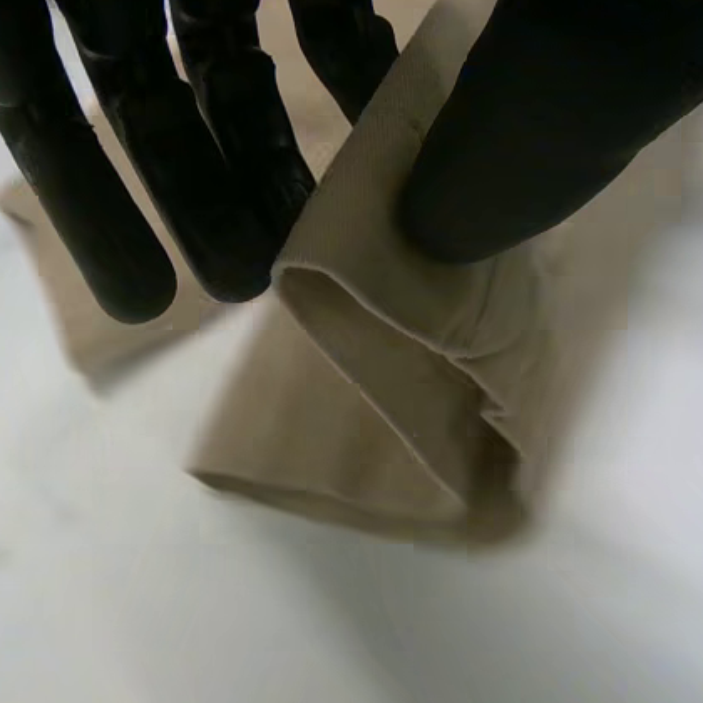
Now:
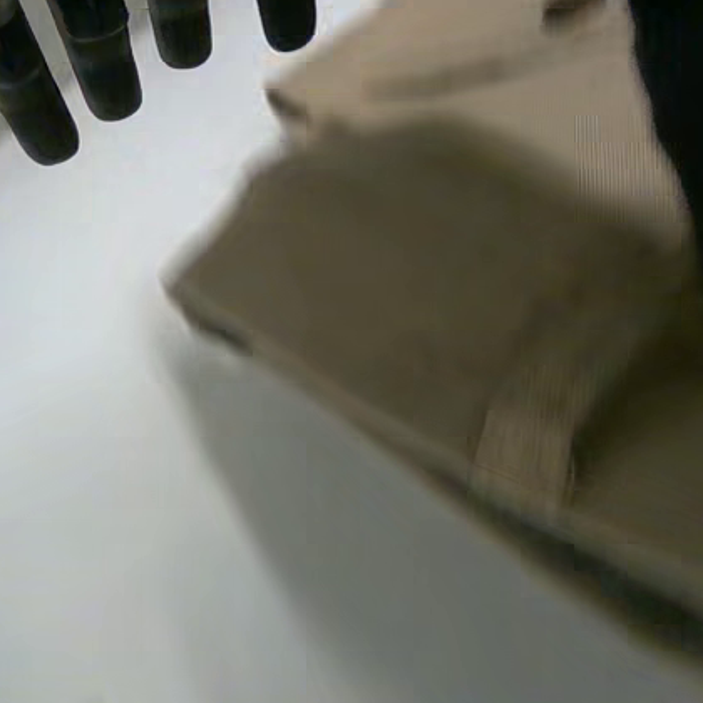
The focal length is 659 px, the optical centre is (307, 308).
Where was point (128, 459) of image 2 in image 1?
[22, 394]
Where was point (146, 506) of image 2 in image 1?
[39, 410]
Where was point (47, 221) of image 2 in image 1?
out of view
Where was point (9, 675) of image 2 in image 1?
out of view
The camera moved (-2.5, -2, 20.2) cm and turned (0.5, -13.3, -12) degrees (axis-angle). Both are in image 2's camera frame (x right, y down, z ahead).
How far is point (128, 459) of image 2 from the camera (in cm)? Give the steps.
Same point in image 1: (22, 394)
Lens distortion: small
Without the rotation = (22, 394) rotated by (-0.5, 13.3, 12) degrees = (178, 352)
Parallax in y = 352 - 459 = -107 px
Pixels from centre = 352 - 308 = 44 px
Depth = (focal length * move down - pixels from centre * move ahead) / parallax = (659 * (-2) - 44 * 20.2) / (-107) = (-1318 - 888.8) / (-107) = -2206.8 / (-107) = 20.6 cm
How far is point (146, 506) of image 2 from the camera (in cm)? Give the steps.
Same point in image 1: (39, 410)
Lens distortion: small
Without the rotation = (39, 410) rotated by (-0.5, 13.3, 12) degrees = (189, 370)
Parallax in y = 370 - 506 = -136 px
Pixels from centre = 370 - 308 = 62 px
Depth = (focal length * move down - pixels from centre * move ahead) / parallax = (659 * (-2) - 62 * 20.2) / (-136) = (-1318 - 1252.4) / (-136) = -2570.4 / (-136) = 18.9 cm
